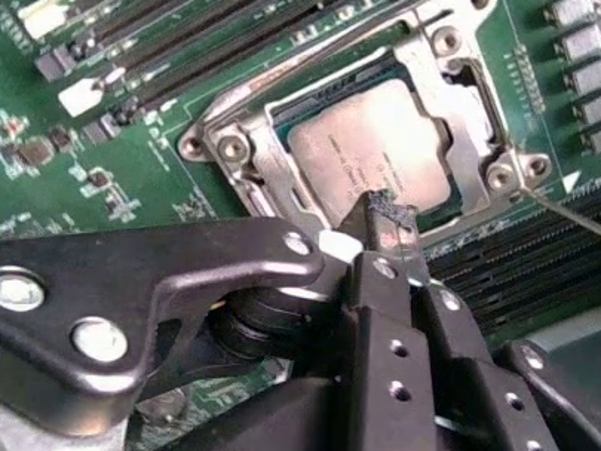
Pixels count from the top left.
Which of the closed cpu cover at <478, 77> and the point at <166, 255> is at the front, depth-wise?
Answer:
The point at <166, 255>.
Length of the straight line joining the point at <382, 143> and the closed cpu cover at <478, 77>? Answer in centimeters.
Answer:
3.4 centimeters.
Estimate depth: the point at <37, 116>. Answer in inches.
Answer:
7.2 inches.
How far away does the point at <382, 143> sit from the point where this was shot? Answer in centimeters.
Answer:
17.6 centimeters.
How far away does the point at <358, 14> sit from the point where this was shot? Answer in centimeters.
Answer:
16.8 centimeters.
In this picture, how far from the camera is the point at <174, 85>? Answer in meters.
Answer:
0.175 meters.
